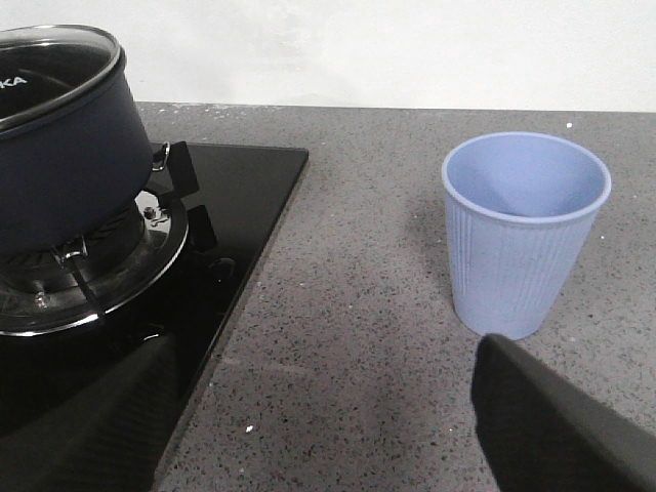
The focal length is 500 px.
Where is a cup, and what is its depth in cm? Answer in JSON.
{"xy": [527, 194], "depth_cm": 28.9}
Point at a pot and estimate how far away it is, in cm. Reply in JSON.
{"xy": [76, 154], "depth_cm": 29.7}
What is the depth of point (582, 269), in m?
0.349
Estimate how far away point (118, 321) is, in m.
0.345
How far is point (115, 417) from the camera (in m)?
0.083
